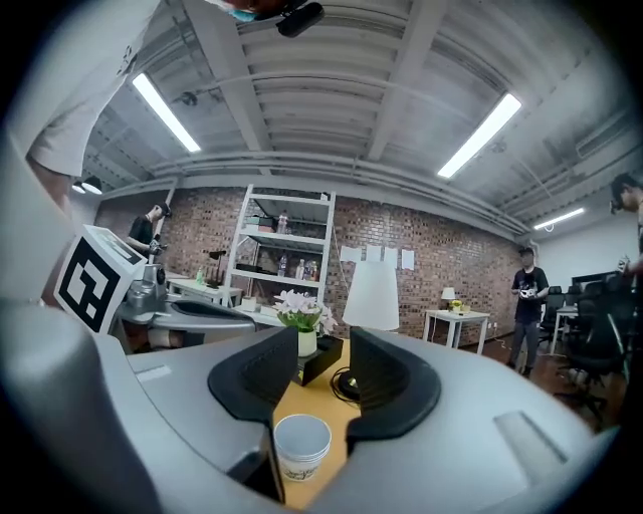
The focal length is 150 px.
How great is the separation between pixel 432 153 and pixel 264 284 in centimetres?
301.2

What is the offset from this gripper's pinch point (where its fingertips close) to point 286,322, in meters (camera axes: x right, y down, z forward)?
(-0.108, 0.164, 0.339)

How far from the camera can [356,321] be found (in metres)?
0.347

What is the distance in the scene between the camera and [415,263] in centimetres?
206.3

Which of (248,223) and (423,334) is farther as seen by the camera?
(423,334)

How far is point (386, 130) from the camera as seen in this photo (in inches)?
50.60

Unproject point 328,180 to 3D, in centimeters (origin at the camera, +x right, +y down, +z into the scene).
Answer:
(7.1, -117.0, 225.8)

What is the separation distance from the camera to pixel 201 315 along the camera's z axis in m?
0.118

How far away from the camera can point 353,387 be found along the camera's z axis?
33.2 centimetres

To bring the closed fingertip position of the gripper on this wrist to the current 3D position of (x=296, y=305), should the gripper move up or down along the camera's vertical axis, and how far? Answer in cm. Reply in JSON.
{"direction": "down", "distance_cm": 10.5}

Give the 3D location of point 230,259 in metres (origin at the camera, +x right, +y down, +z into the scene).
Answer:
(-0.935, 0.057, 1.384)

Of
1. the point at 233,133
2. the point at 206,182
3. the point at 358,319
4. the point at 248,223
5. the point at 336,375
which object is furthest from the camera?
the point at 206,182

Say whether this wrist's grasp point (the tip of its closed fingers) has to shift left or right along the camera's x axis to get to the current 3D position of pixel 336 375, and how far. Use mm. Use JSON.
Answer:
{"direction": "right", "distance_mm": 48}

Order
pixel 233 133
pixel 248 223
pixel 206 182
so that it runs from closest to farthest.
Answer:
1. pixel 248 223
2. pixel 233 133
3. pixel 206 182

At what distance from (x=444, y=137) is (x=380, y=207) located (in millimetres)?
1352

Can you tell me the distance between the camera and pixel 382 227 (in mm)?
2143

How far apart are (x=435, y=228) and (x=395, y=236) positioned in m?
0.823

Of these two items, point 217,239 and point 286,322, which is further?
point 217,239

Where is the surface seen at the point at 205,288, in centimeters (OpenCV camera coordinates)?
(-134.4, 39.6, 144.8)

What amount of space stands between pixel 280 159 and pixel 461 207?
305.9 cm

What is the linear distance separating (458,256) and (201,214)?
4459mm

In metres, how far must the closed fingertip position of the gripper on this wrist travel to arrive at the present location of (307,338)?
0.389

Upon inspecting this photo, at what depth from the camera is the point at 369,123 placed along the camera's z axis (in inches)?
58.95

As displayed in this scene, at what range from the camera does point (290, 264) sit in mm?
2006

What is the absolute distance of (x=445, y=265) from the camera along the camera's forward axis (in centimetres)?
207.6

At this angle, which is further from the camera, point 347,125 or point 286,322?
point 347,125

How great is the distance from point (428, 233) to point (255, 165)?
289.4 cm
